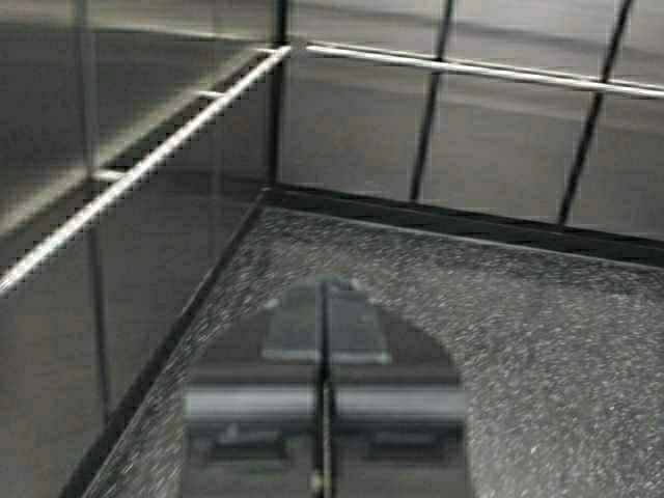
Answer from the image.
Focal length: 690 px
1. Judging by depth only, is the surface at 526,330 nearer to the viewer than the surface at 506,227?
Yes.
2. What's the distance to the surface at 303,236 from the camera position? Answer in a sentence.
The surface at 303,236 sits about 8.6 feet away.
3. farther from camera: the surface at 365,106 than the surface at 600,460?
Yes.
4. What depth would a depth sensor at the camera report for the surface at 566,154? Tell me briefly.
8.2 feet.
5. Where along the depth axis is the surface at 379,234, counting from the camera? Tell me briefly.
Maybe 8.8 feet.
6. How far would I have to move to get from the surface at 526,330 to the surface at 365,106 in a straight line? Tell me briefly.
Looks like 3.2 feet.
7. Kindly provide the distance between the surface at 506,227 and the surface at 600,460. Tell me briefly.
3.7 feet
